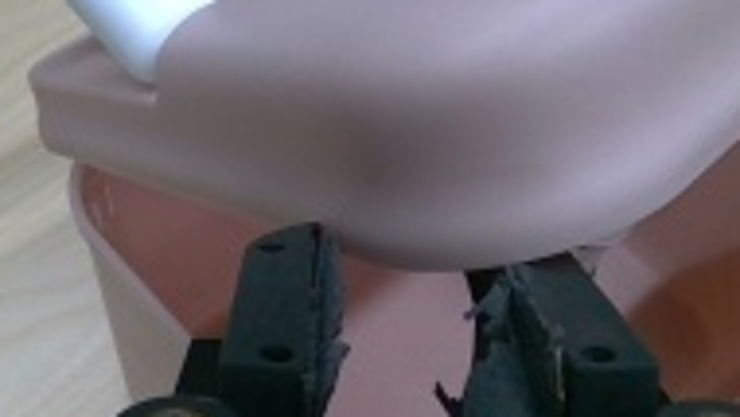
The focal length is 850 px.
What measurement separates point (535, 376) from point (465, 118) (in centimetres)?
2.8

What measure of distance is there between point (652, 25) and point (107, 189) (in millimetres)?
154

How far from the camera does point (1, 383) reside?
298mm

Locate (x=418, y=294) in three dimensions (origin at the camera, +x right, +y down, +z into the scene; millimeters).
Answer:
(19, 35, 346)

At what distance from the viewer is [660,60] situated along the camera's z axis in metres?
0.120

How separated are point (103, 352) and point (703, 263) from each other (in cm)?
24.0

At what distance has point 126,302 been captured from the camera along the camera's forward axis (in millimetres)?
202

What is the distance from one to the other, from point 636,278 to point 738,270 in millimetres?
42

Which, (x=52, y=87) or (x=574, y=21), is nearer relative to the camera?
(x=574, y=21)

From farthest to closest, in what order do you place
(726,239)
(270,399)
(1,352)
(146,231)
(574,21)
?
(726,239) > (1,352) > (146,231) > (574,21) > (270,399)

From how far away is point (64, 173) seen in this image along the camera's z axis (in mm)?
356

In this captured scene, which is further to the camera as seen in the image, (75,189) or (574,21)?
(75,189)

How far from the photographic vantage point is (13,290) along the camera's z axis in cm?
32.0

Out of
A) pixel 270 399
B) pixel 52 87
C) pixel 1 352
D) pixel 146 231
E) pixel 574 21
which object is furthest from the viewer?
pixel 1 352

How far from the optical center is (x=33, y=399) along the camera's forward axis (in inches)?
11.70

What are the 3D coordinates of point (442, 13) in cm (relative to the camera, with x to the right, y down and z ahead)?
(0.9, -2.5, 11.3)

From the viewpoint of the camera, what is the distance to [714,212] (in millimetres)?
333

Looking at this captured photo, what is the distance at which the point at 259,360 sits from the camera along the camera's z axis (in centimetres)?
7.6

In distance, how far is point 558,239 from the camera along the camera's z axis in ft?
0.319

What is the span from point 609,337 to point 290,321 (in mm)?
31

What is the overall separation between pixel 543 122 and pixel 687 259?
28.5 cm

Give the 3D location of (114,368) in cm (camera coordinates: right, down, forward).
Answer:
(-9.5, 6.0, 30.9)

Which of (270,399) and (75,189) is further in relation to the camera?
(75,189)
